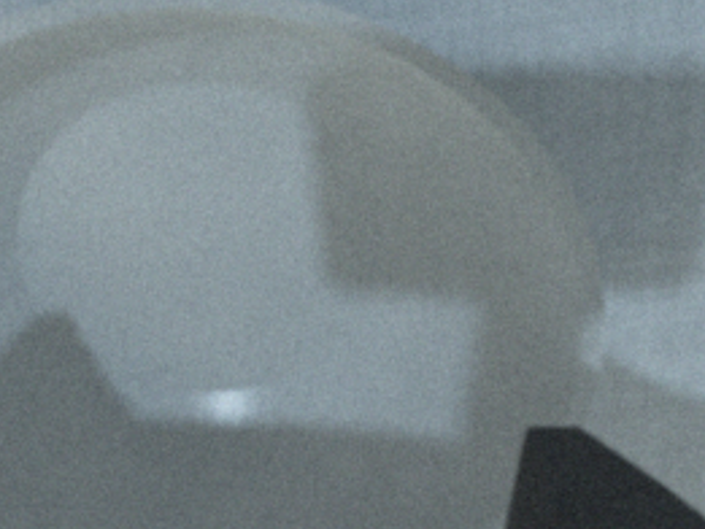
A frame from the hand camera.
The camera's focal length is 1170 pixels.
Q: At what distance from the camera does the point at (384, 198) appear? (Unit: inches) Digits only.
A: 7.9
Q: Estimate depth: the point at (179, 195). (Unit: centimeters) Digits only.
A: 19.9
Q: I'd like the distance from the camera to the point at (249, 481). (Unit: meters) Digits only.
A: 0.221
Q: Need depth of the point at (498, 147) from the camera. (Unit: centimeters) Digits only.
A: 16.8
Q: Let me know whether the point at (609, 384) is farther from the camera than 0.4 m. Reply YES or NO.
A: NO
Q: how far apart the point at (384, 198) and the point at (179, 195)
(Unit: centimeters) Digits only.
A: 3.5
